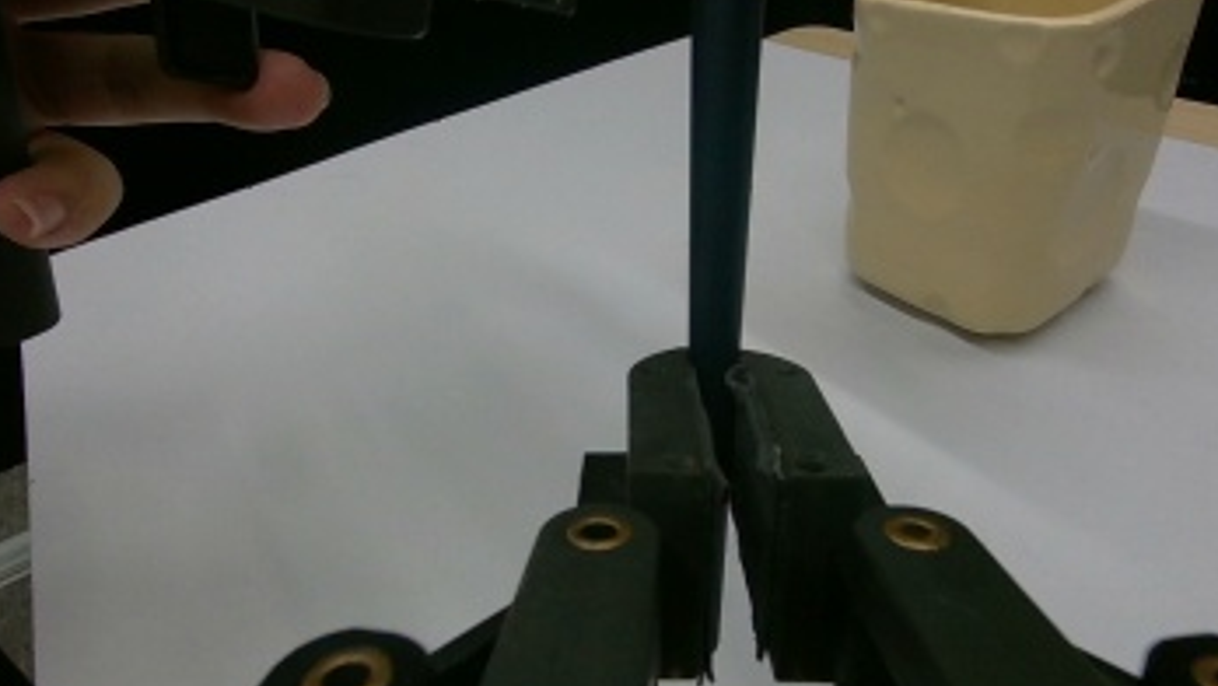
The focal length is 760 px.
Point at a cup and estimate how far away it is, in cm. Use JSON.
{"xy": [1020, 43], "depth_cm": 19.9}
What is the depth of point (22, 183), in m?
0.146
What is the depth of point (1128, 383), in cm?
24.2
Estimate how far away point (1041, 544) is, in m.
0.200
